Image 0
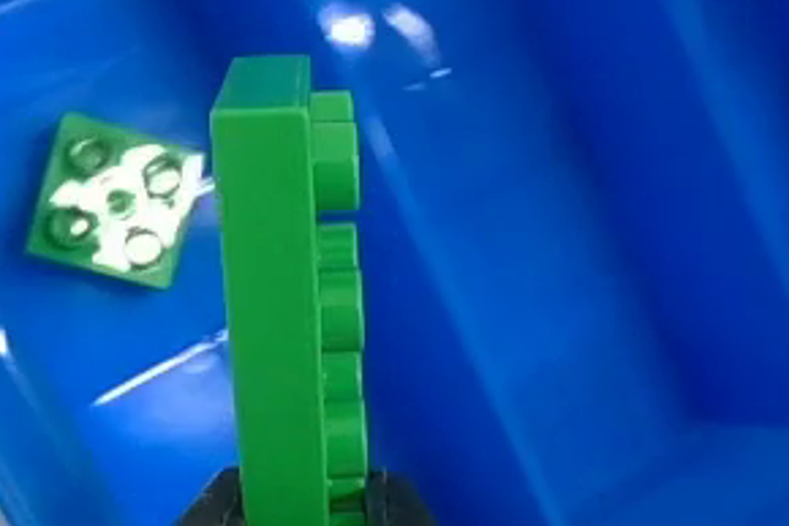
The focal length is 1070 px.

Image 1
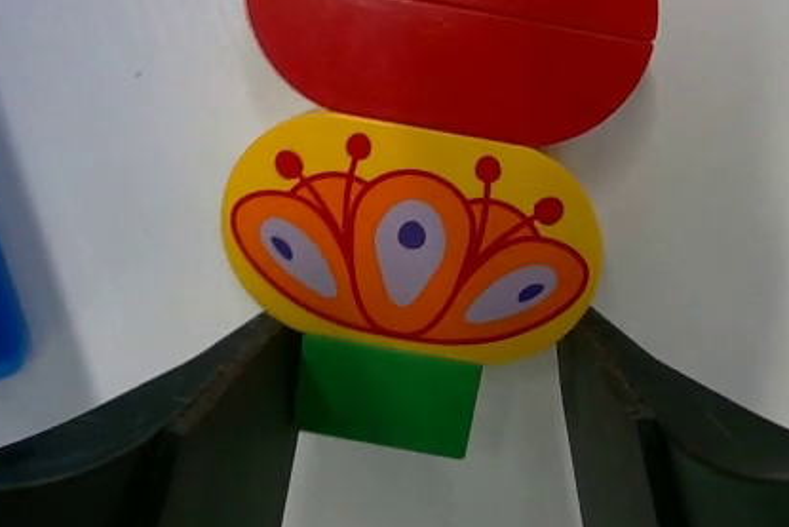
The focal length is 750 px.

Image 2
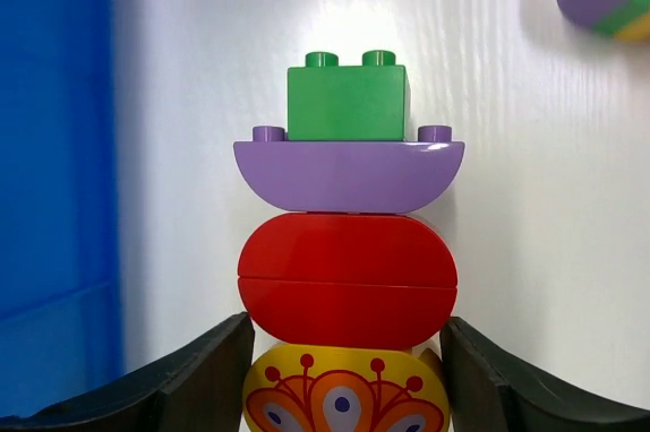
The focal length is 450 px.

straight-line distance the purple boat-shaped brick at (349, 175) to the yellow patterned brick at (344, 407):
0.066 m
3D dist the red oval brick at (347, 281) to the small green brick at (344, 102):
0.047 m
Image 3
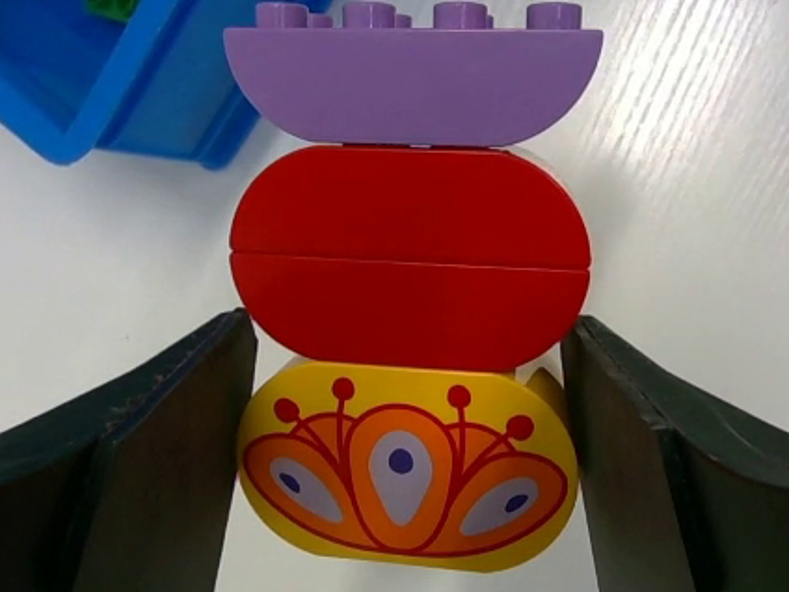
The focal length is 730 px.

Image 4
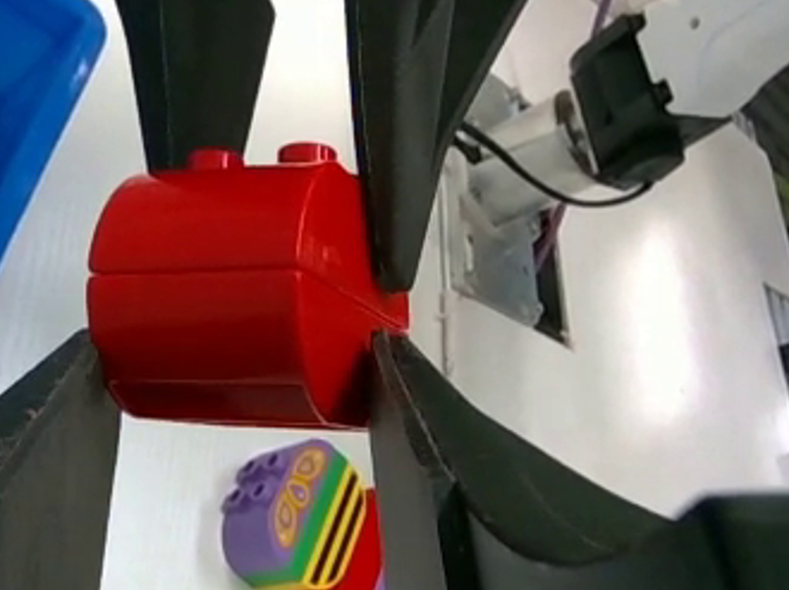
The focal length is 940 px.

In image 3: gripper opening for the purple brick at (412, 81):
0.019 m
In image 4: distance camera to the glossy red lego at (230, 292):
0.124 m
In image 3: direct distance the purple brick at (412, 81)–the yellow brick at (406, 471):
0.067 m
